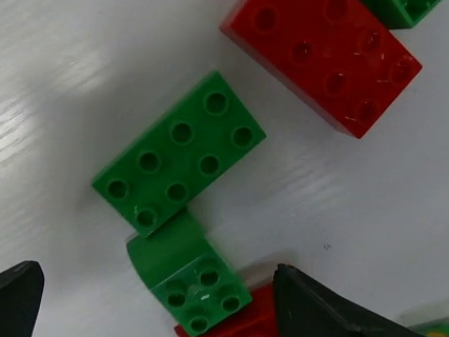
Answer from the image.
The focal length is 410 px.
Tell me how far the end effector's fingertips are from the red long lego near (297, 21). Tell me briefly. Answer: Something like 0.10m.
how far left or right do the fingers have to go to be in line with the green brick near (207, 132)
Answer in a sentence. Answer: That's 0.02m right.
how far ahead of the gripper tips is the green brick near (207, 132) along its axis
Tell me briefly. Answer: 0.04m in the pointing direction.
